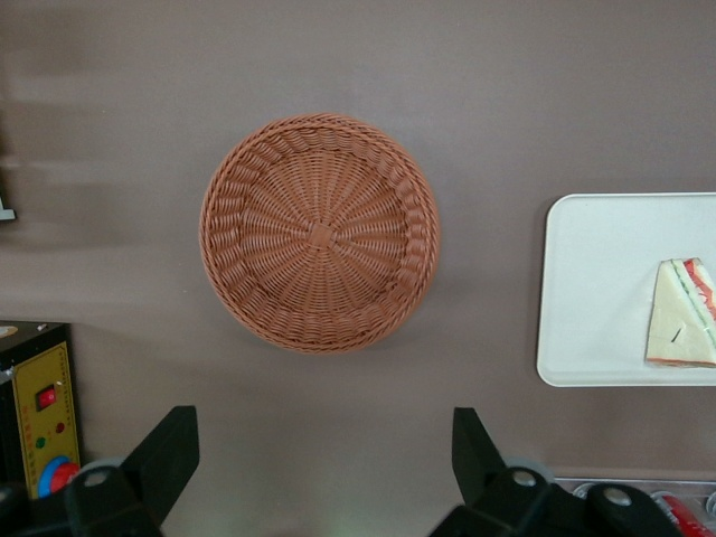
What's the z-distance of the bare basket seen at x=321, y=234 from the camera? Give it in cm.
=> Around 56.8 cm.
What's the z-distance of the tray seen at x=592, y=291 from the camera? Give it in cm.
=> Around 58.0 cm.
What's the z-distance of the sandwich seen at x=681, y=316 from the camera? Give it in cm.
=> Around 53.9 cm.
What's the z-distance of the spot at pixel x=677, y=455 from the camera? Give it in cm.
=> Around 62.6 cm.
What's the z-distance of the spot at pixel x=389, y=128 from the camera? Give it in cm.
=> Around 54.9 cm.
